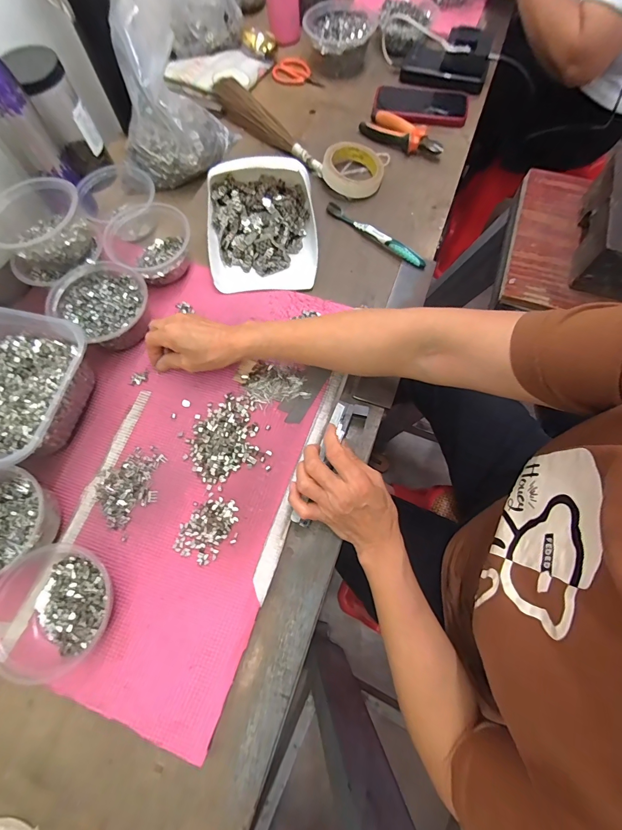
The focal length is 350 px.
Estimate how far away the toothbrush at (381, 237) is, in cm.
53.5
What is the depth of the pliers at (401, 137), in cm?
60.9
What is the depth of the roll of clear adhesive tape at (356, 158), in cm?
57.7
